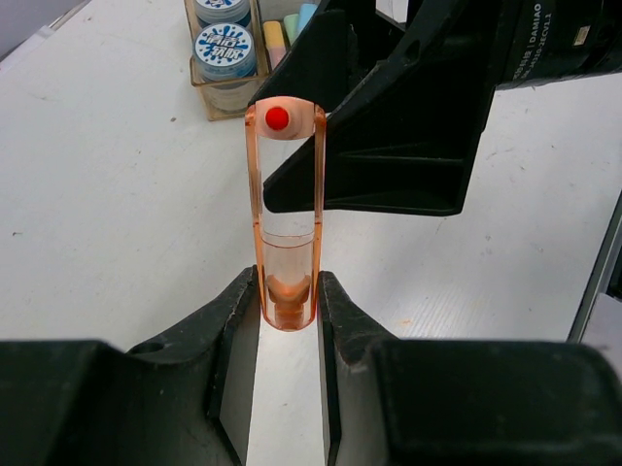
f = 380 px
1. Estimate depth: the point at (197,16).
42.7 centimetres
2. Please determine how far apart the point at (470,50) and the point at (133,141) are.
40.4 centimetres
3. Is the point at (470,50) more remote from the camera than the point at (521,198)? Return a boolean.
false
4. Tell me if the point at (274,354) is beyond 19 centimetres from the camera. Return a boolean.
true
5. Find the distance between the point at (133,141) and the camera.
43.5 centimetres
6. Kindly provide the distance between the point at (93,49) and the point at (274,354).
44.3 centimetres
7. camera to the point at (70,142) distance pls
43.3 centimetres
